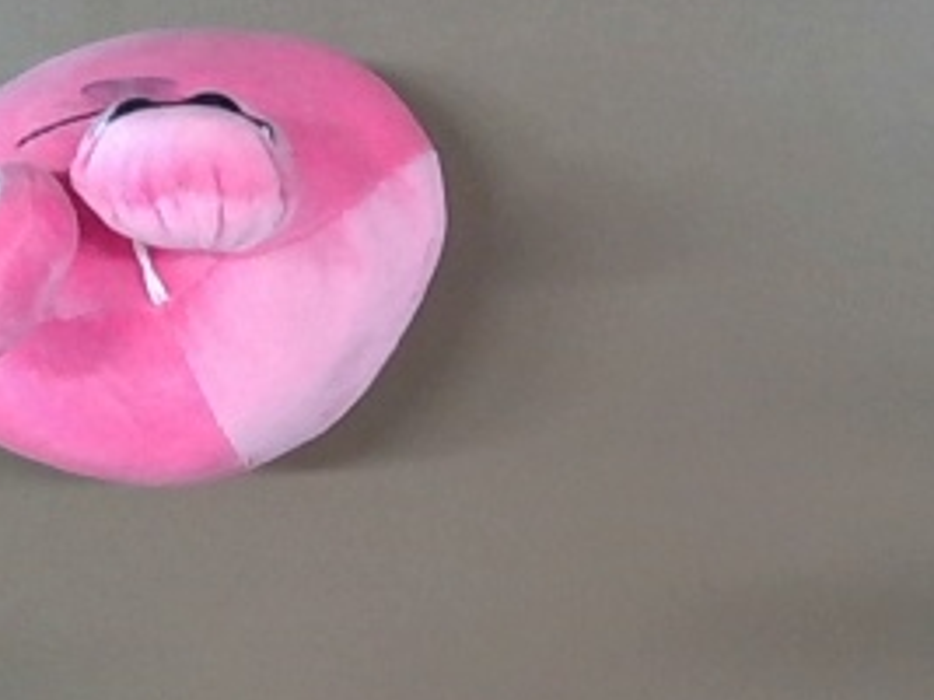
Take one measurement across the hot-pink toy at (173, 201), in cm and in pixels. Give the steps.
Physical span ≈ 13.9 cm
Edges: (138, 482), (194, 34)
Span in the image = √((194 − 138)² + (482 − 34)²) = 451 px
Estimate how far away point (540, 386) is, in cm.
53.9
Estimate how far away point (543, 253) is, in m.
0.52
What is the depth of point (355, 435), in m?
0.55
